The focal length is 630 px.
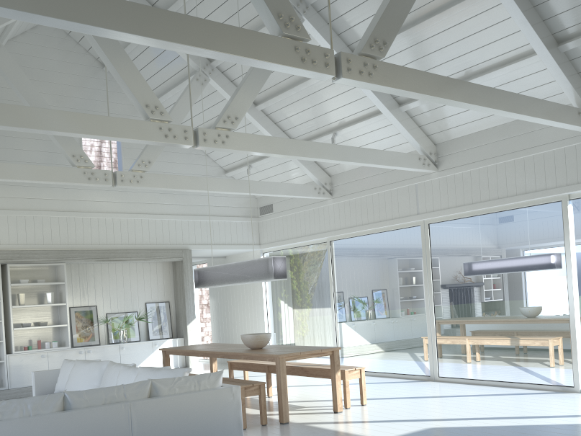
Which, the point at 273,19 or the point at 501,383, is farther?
the point at 501,383

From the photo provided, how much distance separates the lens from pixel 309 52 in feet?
16.6

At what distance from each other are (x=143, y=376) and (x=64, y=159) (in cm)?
560

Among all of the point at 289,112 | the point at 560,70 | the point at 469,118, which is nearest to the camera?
the point at 560,70

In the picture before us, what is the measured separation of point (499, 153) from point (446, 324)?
2.50 m

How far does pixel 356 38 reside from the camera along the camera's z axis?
28.1ft

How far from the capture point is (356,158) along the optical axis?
8.51m

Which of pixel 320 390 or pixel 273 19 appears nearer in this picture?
pixel 273 19

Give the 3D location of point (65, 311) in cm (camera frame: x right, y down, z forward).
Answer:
(-380, 157, 1050)

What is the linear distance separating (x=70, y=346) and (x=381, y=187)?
19.0 ft

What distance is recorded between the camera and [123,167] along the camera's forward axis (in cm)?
1144

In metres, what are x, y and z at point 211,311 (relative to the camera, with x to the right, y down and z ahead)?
(-1.84, 2.16, 14.52)

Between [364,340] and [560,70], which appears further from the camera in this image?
[364,340]

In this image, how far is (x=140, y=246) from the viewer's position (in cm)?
1138

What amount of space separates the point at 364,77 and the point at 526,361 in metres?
4.80

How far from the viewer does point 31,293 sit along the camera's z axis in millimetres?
10570

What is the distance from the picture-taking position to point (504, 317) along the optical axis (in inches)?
335

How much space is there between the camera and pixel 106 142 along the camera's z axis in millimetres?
14996

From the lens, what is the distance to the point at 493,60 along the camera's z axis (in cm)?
793

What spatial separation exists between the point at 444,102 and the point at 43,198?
278 inches

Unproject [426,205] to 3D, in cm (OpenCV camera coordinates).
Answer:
(202, -17, 962)

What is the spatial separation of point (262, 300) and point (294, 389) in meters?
3.76

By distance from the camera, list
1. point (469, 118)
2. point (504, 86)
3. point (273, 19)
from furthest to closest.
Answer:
point (469, 118)
point (504, 86)
point (273, 19)
